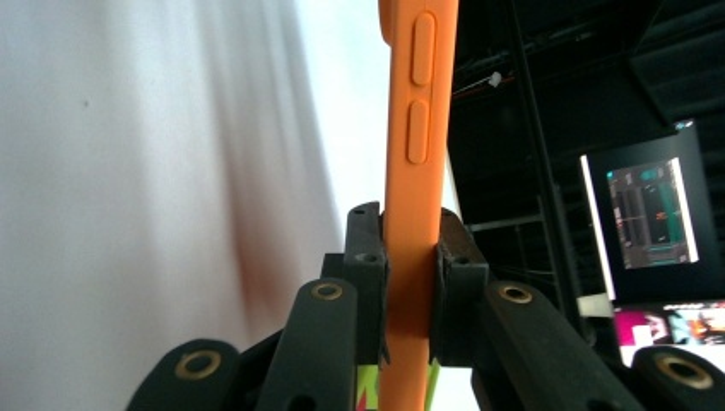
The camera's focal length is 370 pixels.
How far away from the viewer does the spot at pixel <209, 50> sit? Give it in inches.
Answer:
6.1 inches
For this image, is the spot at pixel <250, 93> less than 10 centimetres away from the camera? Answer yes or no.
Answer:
no
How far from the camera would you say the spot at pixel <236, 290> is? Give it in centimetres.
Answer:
14.6 centimetres
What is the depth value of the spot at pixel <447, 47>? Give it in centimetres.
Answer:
7.2 centimetres
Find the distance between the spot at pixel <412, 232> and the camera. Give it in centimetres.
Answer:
7.9 centimetres
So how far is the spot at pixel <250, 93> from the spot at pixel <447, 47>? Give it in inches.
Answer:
4.9 inches
